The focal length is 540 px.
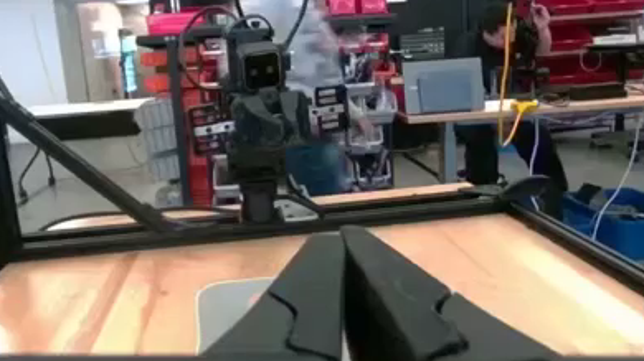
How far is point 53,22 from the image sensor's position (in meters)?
4.670

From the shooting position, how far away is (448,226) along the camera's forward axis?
77.6 centimetres

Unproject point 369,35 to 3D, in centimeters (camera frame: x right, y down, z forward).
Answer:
(20.5, -64.2, 236.0)

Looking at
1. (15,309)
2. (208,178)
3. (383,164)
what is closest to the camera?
(15,309)

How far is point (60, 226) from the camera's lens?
2.691 ft

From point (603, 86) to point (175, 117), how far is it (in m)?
2.103

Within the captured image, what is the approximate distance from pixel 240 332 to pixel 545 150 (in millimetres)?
2791

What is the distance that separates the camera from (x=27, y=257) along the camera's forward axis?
72.5 centimetres

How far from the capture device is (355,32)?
235.1 centimetres

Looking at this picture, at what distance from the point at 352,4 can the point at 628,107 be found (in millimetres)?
1341

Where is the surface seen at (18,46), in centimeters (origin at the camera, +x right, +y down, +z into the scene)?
(-274.8, -121.1, 462.7)

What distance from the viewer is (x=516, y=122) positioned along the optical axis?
2.330 meters

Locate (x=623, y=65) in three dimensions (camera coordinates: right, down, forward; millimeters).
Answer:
(2047, -791, 3735)

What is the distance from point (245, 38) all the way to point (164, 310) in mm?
324

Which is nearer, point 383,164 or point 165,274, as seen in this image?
point 165,274

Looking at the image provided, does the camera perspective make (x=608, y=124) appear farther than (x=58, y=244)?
Yes

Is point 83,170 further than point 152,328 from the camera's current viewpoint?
Yes

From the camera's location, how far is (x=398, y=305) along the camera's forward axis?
7.3 centimetres

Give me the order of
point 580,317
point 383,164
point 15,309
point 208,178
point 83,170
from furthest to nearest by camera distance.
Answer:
point 208,178
point 383,164
point 83,170
point 15,309
point 580,317

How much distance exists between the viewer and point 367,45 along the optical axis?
2.328 m

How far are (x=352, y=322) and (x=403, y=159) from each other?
4063mm

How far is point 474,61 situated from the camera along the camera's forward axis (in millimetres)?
2343

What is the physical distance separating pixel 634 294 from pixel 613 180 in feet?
10.832
